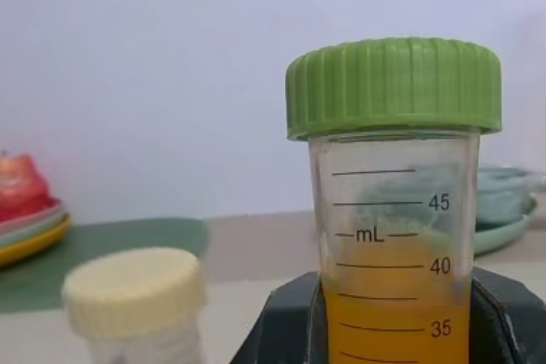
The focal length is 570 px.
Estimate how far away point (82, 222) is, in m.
0.61
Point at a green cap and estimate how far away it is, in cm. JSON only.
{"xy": [389, 82], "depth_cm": 7.6}
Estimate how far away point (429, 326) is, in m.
0.09
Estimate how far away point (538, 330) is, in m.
0.07
